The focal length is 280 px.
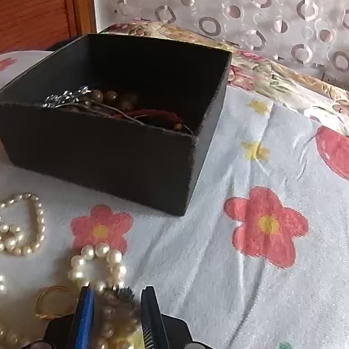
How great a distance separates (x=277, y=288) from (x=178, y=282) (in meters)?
0.054

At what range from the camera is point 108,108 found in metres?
0.190

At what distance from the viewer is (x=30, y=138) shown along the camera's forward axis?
15.0 cm

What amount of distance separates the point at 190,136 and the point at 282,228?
86mm

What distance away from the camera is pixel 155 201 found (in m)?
0.156

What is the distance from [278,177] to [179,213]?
0.085 m

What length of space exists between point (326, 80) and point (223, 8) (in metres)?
0.838

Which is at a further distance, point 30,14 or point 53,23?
point 53,23

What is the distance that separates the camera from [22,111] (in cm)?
13.6

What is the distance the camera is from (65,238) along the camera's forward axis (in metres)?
0.141

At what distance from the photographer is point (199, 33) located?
6.116ft

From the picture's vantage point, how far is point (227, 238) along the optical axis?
15.2cm

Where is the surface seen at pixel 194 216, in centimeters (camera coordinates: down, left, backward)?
(2.4, -1.2, -16.0)

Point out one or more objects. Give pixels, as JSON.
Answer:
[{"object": "gold ring", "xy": [50, 303]}]

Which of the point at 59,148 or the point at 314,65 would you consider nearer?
the point at 59,148

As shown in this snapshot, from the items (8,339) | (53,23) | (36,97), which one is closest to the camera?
(8,339)

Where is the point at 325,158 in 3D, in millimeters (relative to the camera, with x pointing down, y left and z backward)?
(-20, -132, -221)

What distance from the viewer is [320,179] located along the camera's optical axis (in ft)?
0.655
